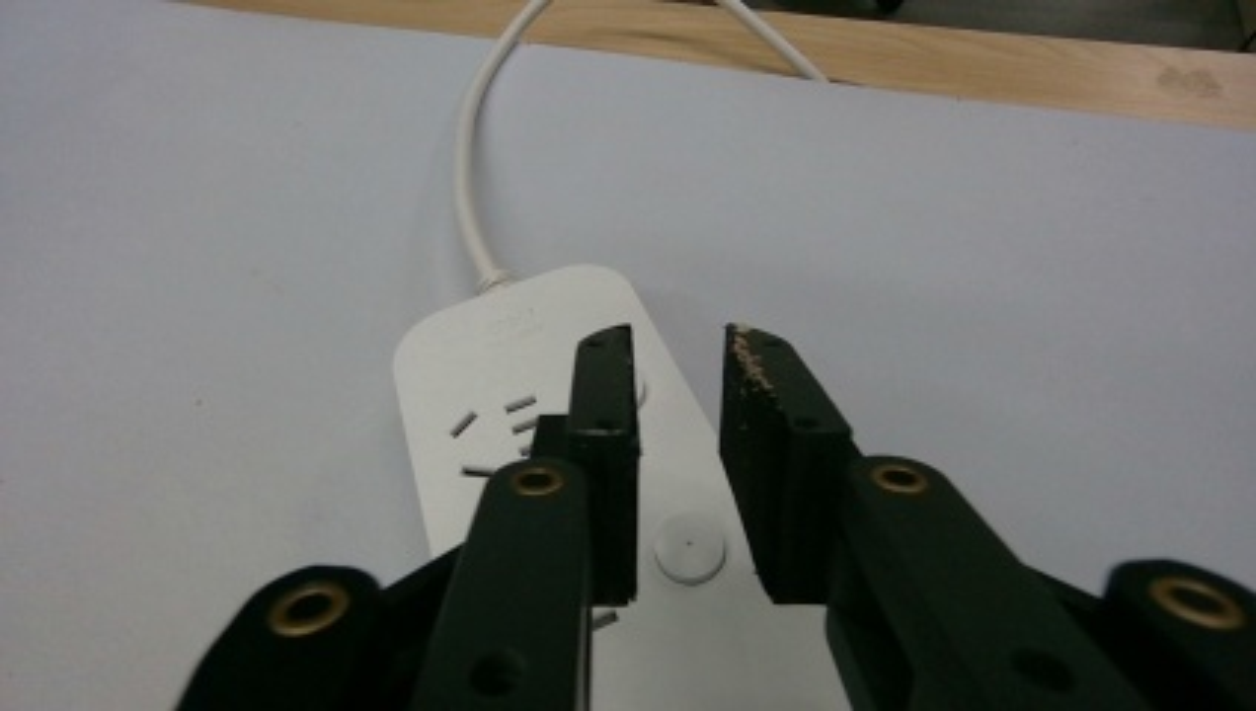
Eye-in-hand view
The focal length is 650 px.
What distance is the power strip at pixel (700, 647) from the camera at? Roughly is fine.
12cm.

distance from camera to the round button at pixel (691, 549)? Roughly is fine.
13cm.

